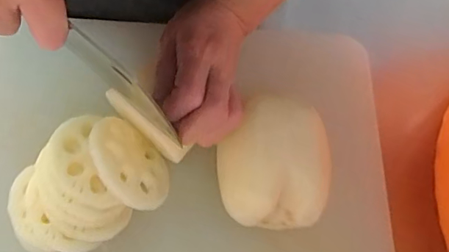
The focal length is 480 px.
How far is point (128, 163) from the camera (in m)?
0.348
